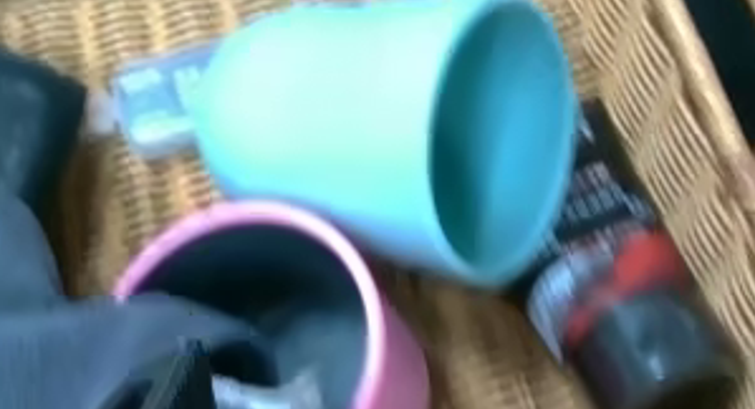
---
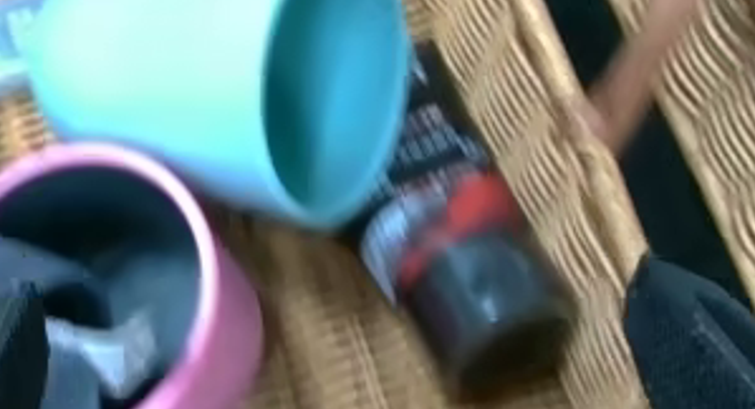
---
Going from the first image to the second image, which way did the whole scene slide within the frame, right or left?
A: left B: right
A
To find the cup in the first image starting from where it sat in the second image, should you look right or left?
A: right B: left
A
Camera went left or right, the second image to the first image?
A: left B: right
A
